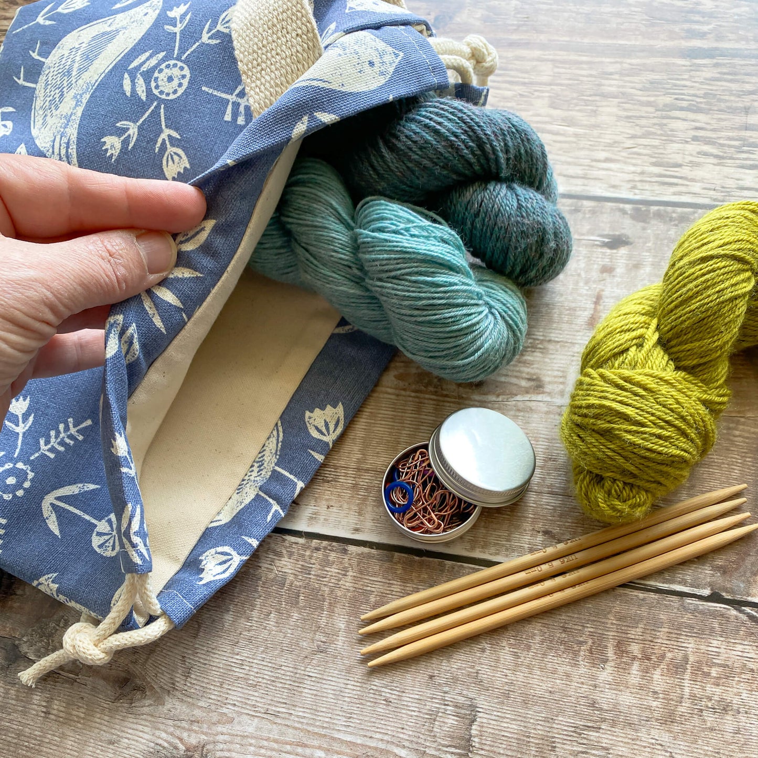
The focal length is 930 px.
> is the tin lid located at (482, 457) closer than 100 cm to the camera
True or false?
true
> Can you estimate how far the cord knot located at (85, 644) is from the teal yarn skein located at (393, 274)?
Estimated: 22.0 cm.
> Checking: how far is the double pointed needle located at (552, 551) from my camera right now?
45.6 cm.
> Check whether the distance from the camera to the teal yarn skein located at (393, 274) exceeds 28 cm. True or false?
true
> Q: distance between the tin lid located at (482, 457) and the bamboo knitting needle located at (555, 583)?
Around 7.0 cm.
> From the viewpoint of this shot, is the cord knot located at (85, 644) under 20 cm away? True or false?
false
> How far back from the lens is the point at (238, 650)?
Around 45.1 cm.
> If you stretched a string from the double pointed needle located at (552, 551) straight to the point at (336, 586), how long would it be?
My estimate is 10.7 cm.
